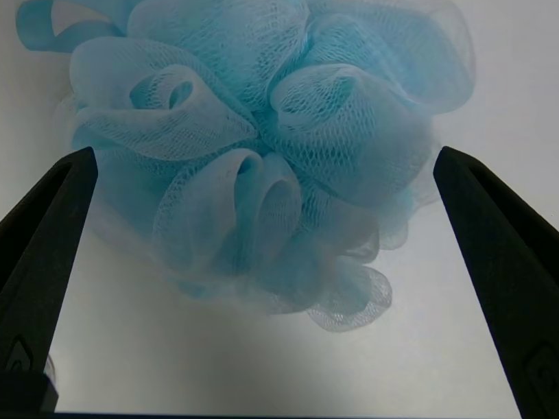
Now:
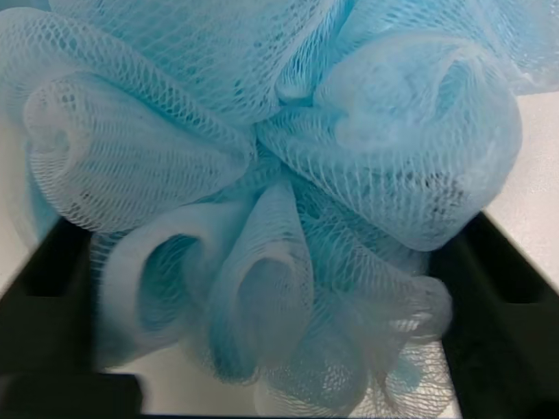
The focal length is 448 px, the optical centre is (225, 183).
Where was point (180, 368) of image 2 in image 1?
[188, 327]
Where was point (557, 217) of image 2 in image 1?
hidden
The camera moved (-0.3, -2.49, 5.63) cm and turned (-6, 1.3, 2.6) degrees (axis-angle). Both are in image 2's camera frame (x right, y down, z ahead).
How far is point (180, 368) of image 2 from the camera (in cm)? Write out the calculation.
Same point in image 1: (188, 327)
Lens distortion: small
Without the rotation = (188, 327) rotated by (6, -1.3, -2.6) degrees = (184, 279)
Shift in y = 279 - 368 = -89 px
Pixels from centre = 279 - 183 = 96 px
Depth = (focal length × move down - pixels from centre × move ahead) / shift = (448 × (-2.49) - 96 × 5.63) / (-89) = (-1115.52 - 540.48) / (-89) = -1656 / (-89) = 18.6 cm
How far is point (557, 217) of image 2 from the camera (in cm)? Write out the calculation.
Same point in image 1: hidden, so can't triangulate
Depth ≈ 18.4 cm
